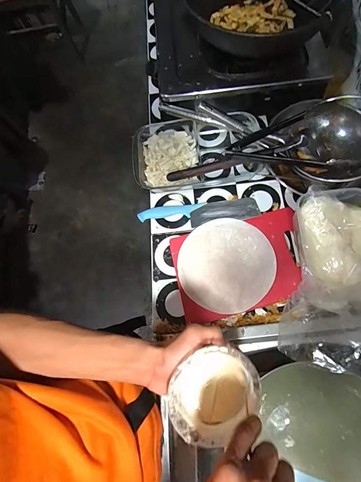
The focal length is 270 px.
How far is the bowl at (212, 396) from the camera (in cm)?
34.4
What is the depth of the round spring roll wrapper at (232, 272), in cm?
55.1
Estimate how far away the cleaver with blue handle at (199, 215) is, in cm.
59.3
